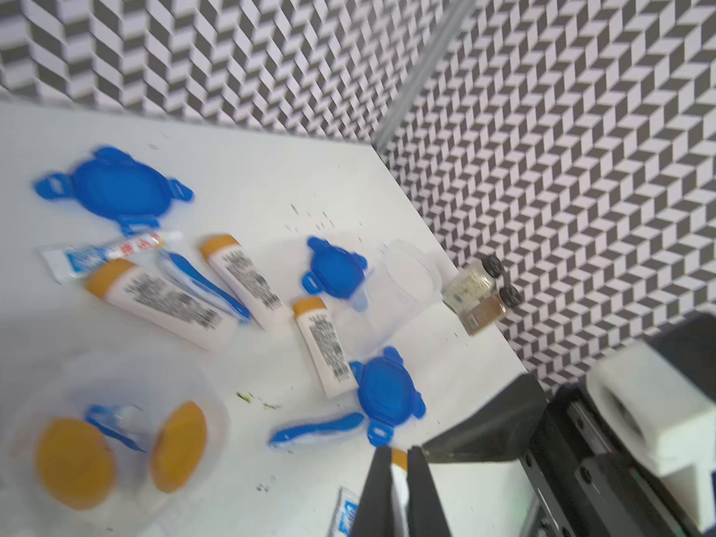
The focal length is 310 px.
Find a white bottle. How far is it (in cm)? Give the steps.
Location: (223, 252)
Edge pixels: (211, 237), (278, 324)
Size in pixels = sqrt((278 - 211)^2 + (324 - 237)^2) = 110 px
Physical size: about 12.2 cm
Distance = focal length * physical size / size in pixels = 310 * 12.2 / 110 = 34.4 cm
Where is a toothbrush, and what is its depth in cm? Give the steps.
Location: (176, 267)
Edge pixels: (160, 255), (241, 320)
Size in pixels = sqrt((241 - 160)^2 + (320 - 255)^2) = 104 px
Physical size: about 10.6 cm
Distance = focal length * physical size / size in pixels = 310 * 10.6 / 104 = 31.6 cm
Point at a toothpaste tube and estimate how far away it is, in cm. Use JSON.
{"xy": [71, 262], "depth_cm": 28.2}
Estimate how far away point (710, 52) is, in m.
0.425
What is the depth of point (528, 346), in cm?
67.9
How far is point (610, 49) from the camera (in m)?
0.492
